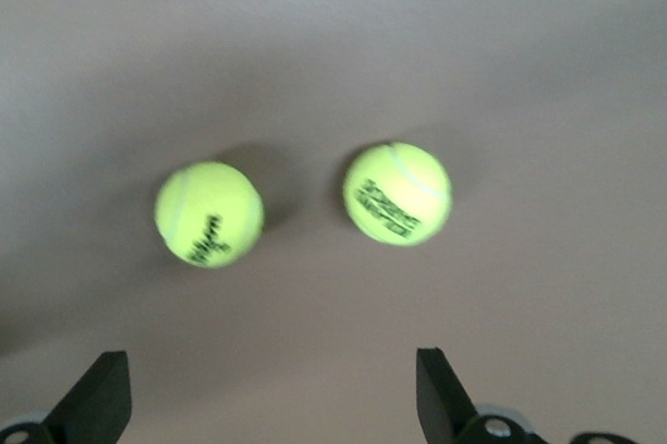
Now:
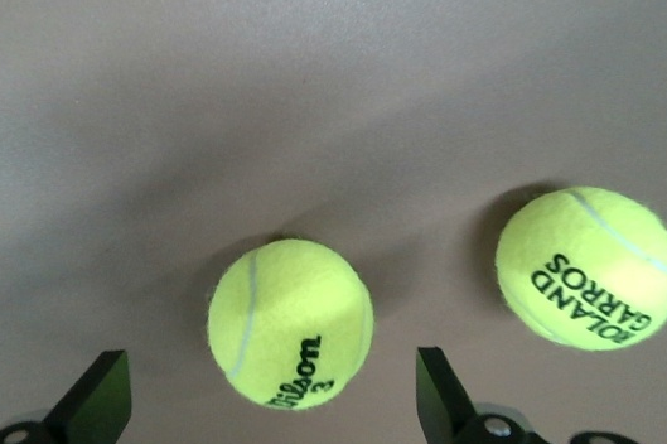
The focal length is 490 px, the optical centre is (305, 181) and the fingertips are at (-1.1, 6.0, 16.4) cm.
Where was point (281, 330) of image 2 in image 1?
[198, 211]
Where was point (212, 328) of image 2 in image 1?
[158, 211]
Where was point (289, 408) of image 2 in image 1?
[204, 264]
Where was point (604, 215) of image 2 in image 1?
[399, 157]
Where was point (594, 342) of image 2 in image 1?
[392, 237]
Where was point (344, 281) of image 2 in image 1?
[240, 187]
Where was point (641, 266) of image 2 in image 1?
[413, 187]
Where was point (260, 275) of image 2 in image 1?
[188, 179]
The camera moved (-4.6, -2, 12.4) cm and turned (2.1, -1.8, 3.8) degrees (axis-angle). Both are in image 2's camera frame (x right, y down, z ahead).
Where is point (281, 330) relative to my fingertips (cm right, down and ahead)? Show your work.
In image 1: (198, 211)
Lens distortion: small
Corrected for the turn = (198, 211) rotated by (-2.1, 1.8, -3.8) degrees = (217, 235)
Disparity in y = 235 - 330 = -95 px
Pixels from centre = 235 - 181 = 54 px
Depth = (focal length × move down - pixels from centre × move ahead) / disparity = (490 × (-2) - 54 × 12.4) / (-95) = (-980 - 669.6) / (-95) = -1649.6 / (-95) = 17.4 cm
Right of the camera = (x - centre x) × depth / focal length = (281 - 305) × 17.4 / 490 = -0.9 cm
Down from the camera = (y - centre y) × depth / focal length = (330 - 181) × 17.4 / 490 = 5.3 cm
From the fingertips = (right, down, depth) - fingertips = (-0.9, 5.3, 17.4) - (-1.1, 6.0, 16.4) = (0.2, -0.7, 1.0) cm
Between the fingers? maybe
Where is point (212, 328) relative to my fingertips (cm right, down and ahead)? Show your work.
In image 1: (158, 211)
Lens distortion: small
Corrected for the turn = (158, 211) rotated by (-2.1, 1.8, -3.8) degrees = (177, 238)
Disparity in y = 238 - 328 = -90 px
Pixels from centre = 238 - 181 = 57 px
Depth = (focal length × move down - pixels from centre × move ahead) / disparity = (490 × (-2) - 57 × 12.4) / (-90) = (-980 - 706.8) / (-90) = -1686.8 / (-90) = 18.7 cm
Right of the camera = (x - centre x) × depth / focal length = (212 - 305) × 18.7 / 490 = -3.5 cm
Down from the camera = (y - centre y) × depth / focal length = (328 - 181) × 18.7 / 490 = 5.6 cm
From the fingertips = (right, down, depth) - fingertips = (-3.5, 5.6, 18.7) - (-1.1, 6.0, 16.4) = (-2.4, -0.4, 2.3) cm
Between the fingers? no
